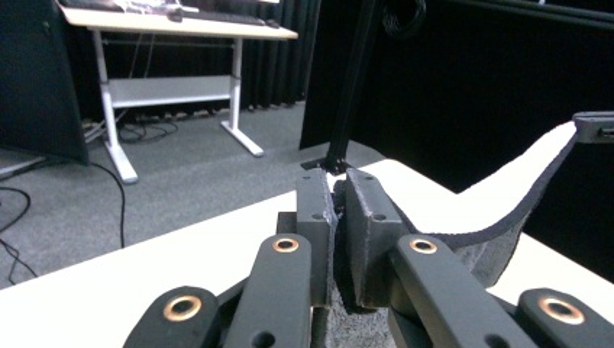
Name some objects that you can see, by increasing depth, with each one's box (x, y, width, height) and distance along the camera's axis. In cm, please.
white desk: [0, 160, 614, 188]; 32.7 cm
black computer mouse: [167, 9, 17, 14]; 137.8 cm
black keyboard: [168, 9, 98, 17]; 139.0 cm
white desk: [61, 7, 236, 176]; 169.3 cm

